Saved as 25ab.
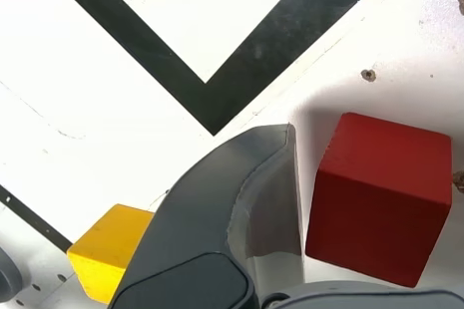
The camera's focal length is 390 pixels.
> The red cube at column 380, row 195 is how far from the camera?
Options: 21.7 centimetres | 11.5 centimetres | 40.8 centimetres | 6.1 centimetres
11.5 centimetres
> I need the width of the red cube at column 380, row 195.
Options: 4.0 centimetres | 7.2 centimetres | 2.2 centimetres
4.0 centimetres
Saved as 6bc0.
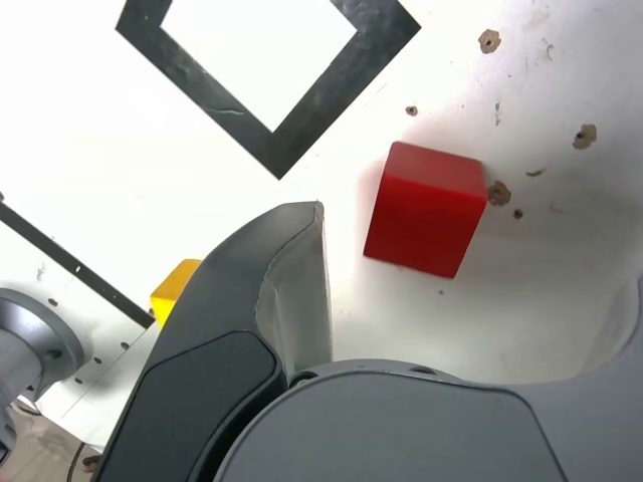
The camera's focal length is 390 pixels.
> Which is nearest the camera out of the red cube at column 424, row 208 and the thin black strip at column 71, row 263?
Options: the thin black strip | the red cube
the red cube
